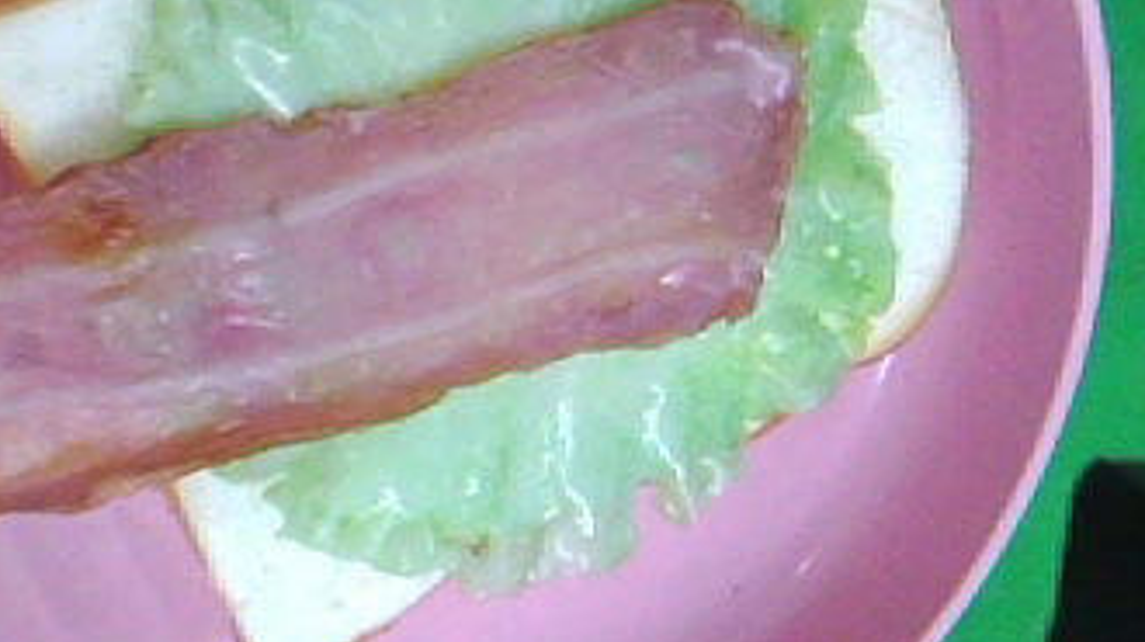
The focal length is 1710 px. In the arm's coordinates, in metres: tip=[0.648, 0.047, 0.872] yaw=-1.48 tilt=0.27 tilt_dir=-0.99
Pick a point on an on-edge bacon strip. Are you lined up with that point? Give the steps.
On-edge bacon strip: at (213, 296)
Going straight down, the gripper lands at: (162, 199)
Gap right in the picture ≈ 0.006 m
Gap up in the picture ≈ -0.013 m
Picture right, in the arm's axes = (cos(yaw), sin(yaw)) = (cos(-1.48), sin(-1.48)) = (0.091, -0.996)
Picture up, in the arm's axes = (-sin(yaw), cos(yaw)) = (0.996, 0.091)
Move = gap right * picture right + gap up * picture up = 0.006 * (0.091, -0.996) + (-0.013) * (0.996, 0.091) = (-0.012, -0.007) m
Target = tip + move = (0.648, 0.047) + (-0.012, -0.007) = (0.636, 0.040) m
Distance to move = sqrt((-0.012)^2 + (-0.007)^2) = 0.014 m
Lined up (within 0.02 m)? 0.014 < 0.02, so yes
